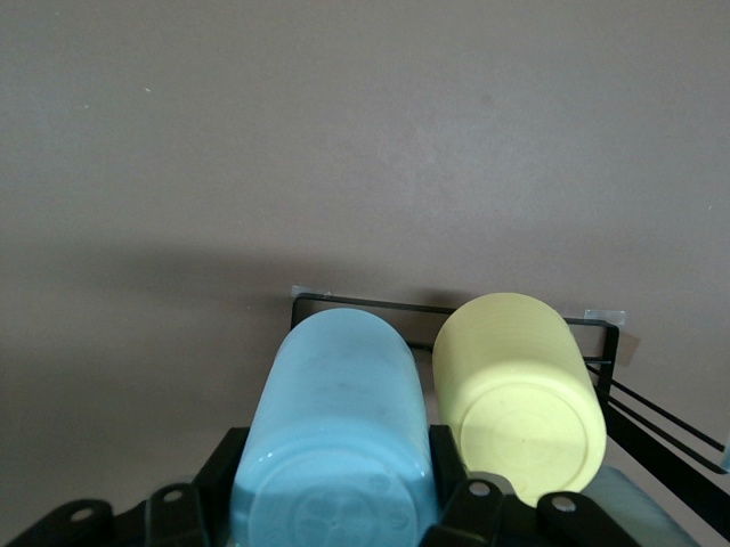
What distance separates the sky blue cup near column 337, row 426 from the camera, in centimeters? Number only. -> 11.5
Work out how far pixel column 702, row 50 is from the camera's viewpoint. Use centimeters. Number only. -> 29.5
How far is pixel column 430, row 225 from where the picture was taken, in centimeters? Number only. -> 30.5
Determine whether pixel column 583, row 198 is positioned farther from the camera than the yellow cup near column 520, row 394. -> Yep
What is the true 3D distance from the sky blue cup near column 337, row 426 to the yellow cup near column 520, row 394, in centimeters? Number only. -> 6.9
